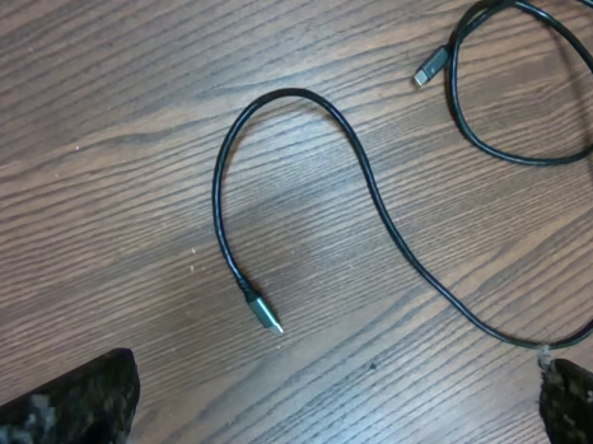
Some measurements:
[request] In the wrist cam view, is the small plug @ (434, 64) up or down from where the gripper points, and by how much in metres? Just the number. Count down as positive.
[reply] -0.051
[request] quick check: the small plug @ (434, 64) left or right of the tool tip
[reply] right
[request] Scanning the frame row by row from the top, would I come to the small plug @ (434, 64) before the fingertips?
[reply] yes
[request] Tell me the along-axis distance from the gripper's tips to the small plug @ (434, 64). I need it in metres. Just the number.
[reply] 0.214
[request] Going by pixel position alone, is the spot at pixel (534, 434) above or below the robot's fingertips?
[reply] below
